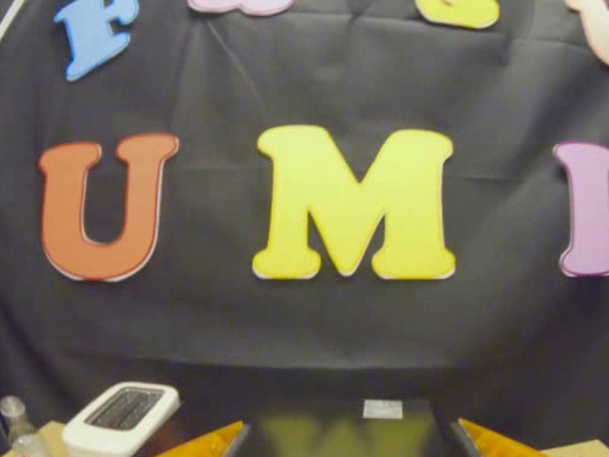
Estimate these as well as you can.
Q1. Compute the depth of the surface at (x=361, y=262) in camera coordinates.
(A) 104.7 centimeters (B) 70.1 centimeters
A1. B

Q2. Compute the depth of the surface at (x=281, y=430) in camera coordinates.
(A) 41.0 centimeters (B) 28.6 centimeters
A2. A

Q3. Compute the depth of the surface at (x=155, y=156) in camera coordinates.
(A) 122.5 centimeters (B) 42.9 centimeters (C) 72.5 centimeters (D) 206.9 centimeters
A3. C

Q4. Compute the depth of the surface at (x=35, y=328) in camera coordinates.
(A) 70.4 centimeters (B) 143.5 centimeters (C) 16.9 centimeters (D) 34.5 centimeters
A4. A

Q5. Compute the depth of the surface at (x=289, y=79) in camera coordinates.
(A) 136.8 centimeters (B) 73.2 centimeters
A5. B

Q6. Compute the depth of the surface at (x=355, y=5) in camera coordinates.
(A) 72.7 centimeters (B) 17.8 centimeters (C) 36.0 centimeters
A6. A

